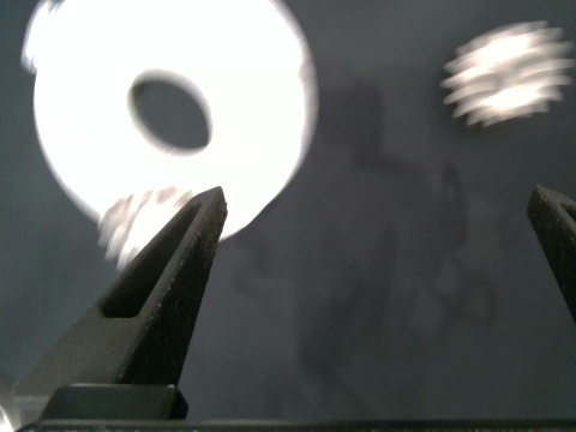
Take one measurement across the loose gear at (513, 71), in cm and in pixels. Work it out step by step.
Real size ≈ 6.4 cm
Opposite edges: (446, 89), (568, 57)
Apparent size = √((568 − 446)² + (89 − 57)²) = 126 px
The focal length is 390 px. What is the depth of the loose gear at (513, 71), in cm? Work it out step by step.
Depth = focal length × real size ÷ apparent size = 390 × 6.4 ÷ 126 = 19.8 cm
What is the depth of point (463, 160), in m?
0.22
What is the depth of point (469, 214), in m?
0.23
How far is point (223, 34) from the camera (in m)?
0.19
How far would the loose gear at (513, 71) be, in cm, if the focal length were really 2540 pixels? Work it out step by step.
Depth = focal length × real size ÷ apparent size = 2540 × 6.4 ÷ 126 = 129.0 cm
